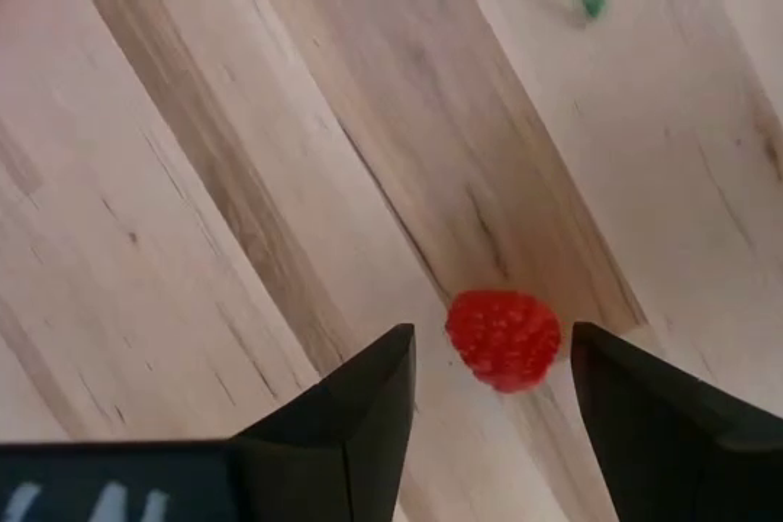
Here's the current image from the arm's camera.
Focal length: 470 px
the small red berry at <506, 338> span across: 1.1 inches.
the small red berry at <506, 338> depth from viewpoint: 4.1 inches.
